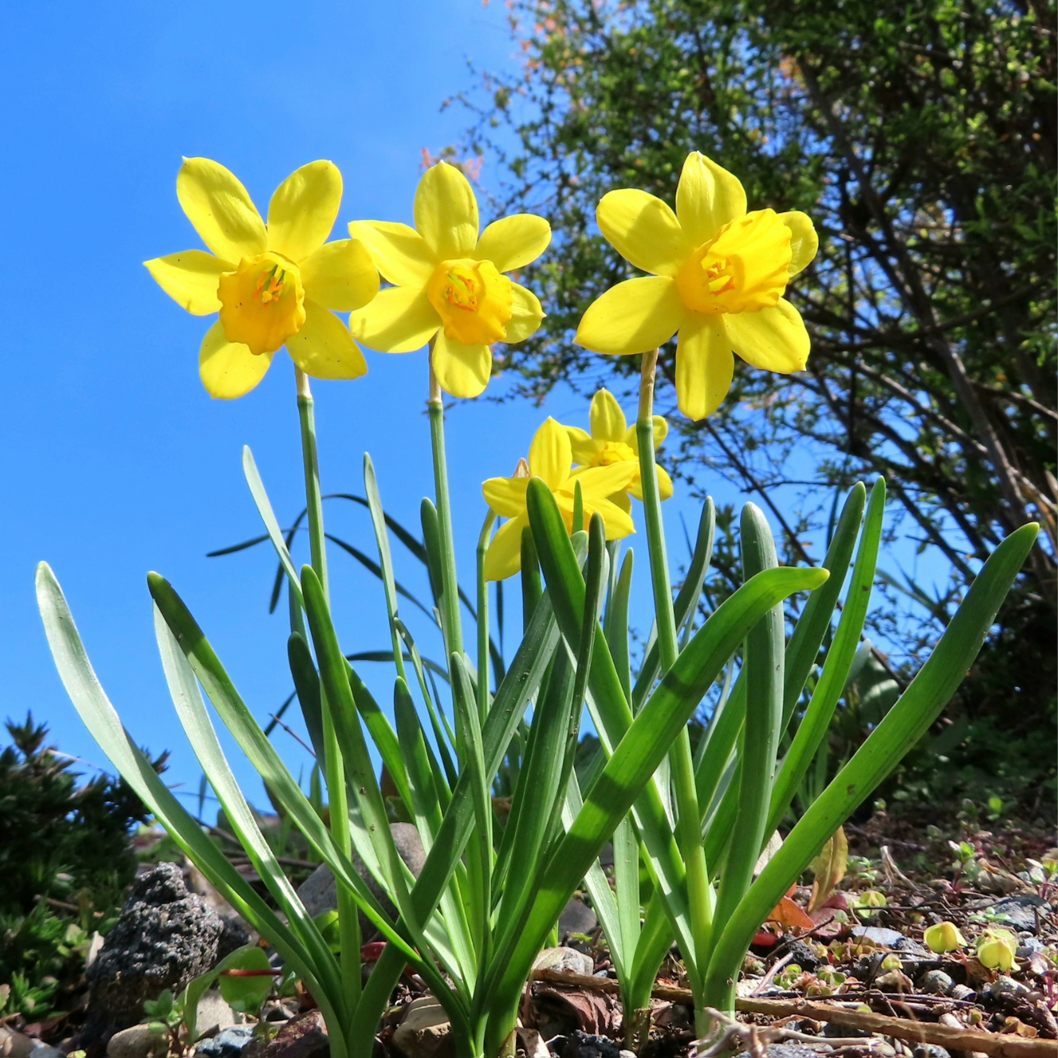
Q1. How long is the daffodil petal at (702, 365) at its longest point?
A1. 2.7 centimeters

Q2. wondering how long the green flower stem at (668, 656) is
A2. 16.7 centimeters

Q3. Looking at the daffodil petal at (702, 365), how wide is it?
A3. 1.5 centimeters

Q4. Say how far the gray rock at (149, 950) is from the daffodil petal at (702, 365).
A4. 24.2 centimeters

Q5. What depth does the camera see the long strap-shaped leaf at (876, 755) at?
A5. 34.5 centimeters

